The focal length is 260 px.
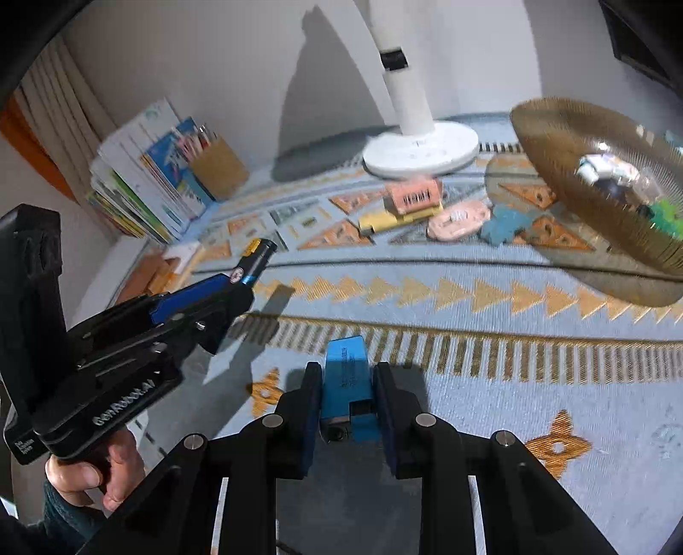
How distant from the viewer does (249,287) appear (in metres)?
0.148

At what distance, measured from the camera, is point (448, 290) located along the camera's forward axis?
176 mm

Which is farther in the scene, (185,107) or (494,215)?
(185,107)

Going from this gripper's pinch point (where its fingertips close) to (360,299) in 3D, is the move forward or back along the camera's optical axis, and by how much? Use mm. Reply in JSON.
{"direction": "forward", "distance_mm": 72}

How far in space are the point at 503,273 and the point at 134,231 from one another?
718mm

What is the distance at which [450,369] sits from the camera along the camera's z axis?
145 mm

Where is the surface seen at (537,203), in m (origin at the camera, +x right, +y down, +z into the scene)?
(0.180, -0.092, 0.183)

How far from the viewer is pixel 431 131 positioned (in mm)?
291

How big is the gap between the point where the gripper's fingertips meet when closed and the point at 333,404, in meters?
0.032

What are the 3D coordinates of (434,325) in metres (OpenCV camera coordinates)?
(0.059, 0.015, 0.165)

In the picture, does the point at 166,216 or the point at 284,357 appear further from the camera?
the point at 166,216

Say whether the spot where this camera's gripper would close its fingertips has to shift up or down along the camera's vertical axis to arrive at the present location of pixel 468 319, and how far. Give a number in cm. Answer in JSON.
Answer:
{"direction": "up", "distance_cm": 2.5}

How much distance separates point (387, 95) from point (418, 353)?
1.291 feet

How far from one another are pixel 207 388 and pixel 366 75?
18.42 inches

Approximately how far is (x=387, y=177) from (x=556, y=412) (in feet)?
0.934

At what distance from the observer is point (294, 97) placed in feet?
1.171

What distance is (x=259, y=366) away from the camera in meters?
0.202

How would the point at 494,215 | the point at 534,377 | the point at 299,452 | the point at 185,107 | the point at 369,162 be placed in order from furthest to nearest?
the point at 185,107 → the point at 369,162 → the point at 494,215 → the point at 534,377 → the point at 299,452

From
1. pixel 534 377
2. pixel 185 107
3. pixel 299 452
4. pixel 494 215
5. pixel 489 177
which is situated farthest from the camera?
pixel 185 107

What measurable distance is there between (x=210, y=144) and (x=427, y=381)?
544 mm

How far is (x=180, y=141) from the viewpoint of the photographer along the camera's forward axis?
37.7 centimetres

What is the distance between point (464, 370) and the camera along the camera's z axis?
0.141 m

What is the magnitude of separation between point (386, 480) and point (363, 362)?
7.3 cm

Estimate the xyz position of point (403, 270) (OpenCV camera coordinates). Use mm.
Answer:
(46, -24, 201)

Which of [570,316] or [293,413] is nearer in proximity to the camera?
[293,413]

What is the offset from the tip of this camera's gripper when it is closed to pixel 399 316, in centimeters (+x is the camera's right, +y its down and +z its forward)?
(3.7, -2.7, 5.1)

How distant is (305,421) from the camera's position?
8.0 centimetres
